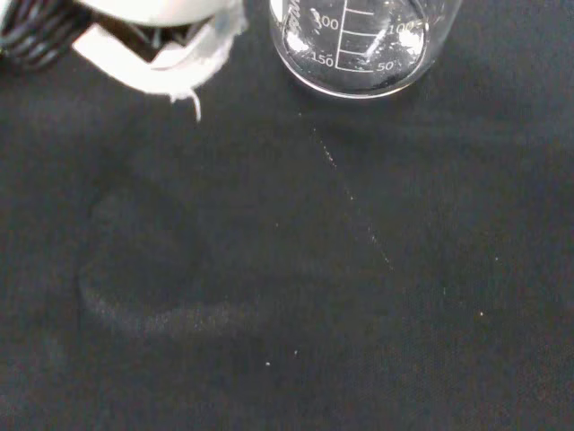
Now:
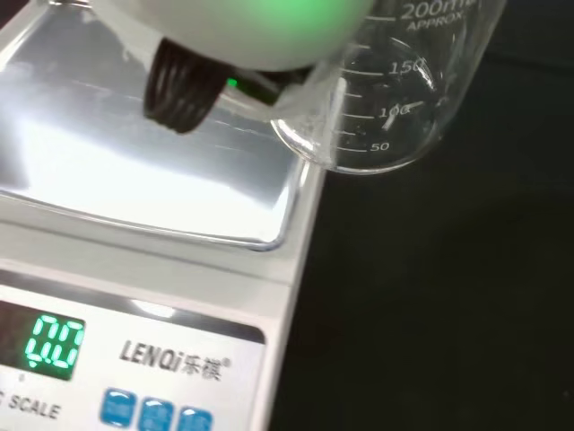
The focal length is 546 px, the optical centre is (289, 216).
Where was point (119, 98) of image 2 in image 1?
out of view
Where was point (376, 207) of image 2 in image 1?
out of view
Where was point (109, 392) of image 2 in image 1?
out of view
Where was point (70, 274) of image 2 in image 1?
out of view
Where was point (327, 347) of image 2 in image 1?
out of view
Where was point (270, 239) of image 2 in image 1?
out of view
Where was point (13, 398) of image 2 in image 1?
out of view
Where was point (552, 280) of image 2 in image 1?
out of view
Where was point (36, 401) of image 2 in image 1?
out of view
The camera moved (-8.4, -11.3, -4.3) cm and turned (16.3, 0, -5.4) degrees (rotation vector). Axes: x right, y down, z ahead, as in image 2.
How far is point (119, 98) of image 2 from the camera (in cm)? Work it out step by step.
Same point in image 1: out of view, so can't triangulate
Depth by eye ≈ 28.1 cm
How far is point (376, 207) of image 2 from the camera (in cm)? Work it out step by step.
Same point in image 1: out of view, so can't triangulate
Depth by eye ≈ 34.0 cm
